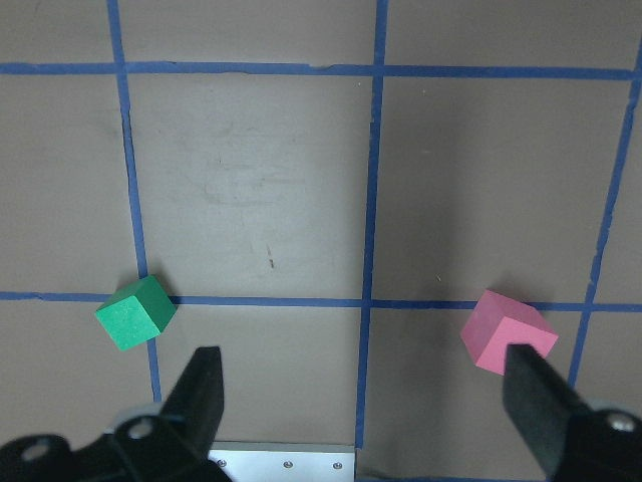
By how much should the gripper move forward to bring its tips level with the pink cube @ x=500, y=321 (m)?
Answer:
0.279 m
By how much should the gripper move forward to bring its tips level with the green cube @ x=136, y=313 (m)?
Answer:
0.278 m
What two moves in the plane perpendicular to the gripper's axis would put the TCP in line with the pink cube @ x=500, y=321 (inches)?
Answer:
right: 5.7 in, down: 3.9 in
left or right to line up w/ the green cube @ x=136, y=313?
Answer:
left
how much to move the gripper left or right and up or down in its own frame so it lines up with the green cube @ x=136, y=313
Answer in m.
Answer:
left: 0.204 m, down: 0.093 m
